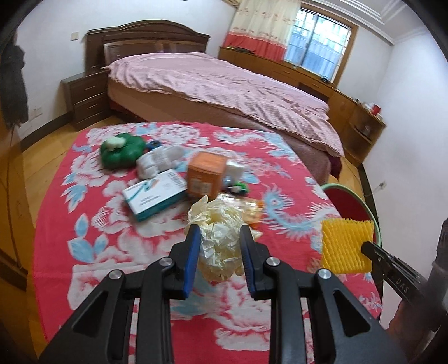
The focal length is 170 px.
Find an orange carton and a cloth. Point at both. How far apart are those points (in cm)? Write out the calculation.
Orange carton: pixel (206, 171), depth ≈ 20.8 cm
Cloth: pixel (209, 72), depth ≈ 136.8 cm
Gap across the image ≈ 104.7 cm
Depth gap = 136.8 - 20.8 = 116.0 cm
Total distance = √(gap across the image² + depth gap²) = √(104.7² + 116.0²) = 156.3 cm
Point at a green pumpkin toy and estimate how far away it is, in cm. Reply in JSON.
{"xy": [120, 152], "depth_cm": 25.4}
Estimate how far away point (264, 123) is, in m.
0.790
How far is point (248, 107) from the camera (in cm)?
83.0
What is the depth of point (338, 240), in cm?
18.5
